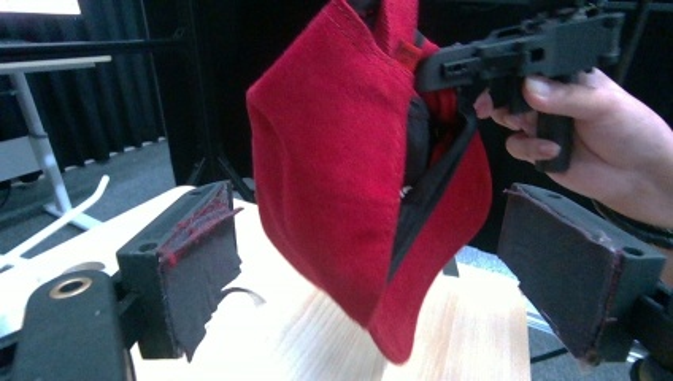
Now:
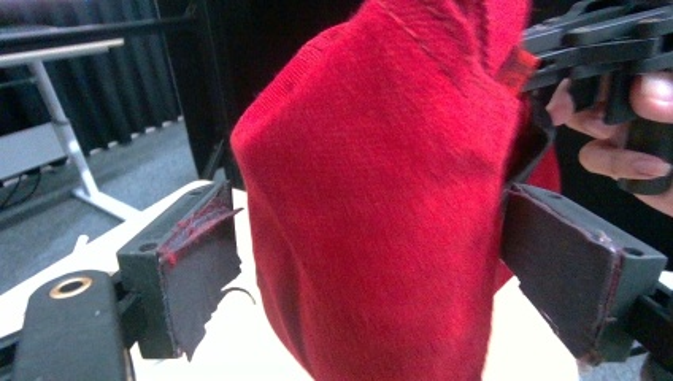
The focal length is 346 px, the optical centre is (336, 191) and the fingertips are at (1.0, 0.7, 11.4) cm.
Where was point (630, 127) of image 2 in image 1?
[537, 122]
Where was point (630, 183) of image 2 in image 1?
[543, 164]
